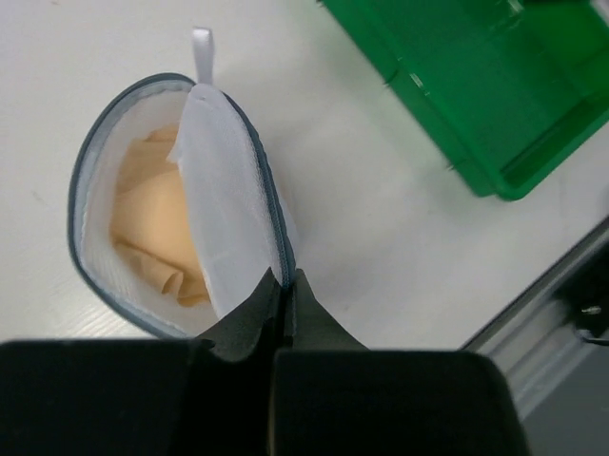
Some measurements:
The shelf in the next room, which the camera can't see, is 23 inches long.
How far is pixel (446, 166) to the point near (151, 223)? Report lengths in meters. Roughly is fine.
0.33 m.

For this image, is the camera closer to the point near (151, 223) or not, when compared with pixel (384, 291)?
Yes.

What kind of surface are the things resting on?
A plain white tabletop.

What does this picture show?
A dark gripper is at the edge of a white fabric item with dark grey trim and peach cloth inside it, on a white surface near a green plastic bin.

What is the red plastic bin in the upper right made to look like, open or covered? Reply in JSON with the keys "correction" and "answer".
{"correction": "The bin is green, not red.", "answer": "open"}

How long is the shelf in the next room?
The shelf in the next room is 23 inches long.

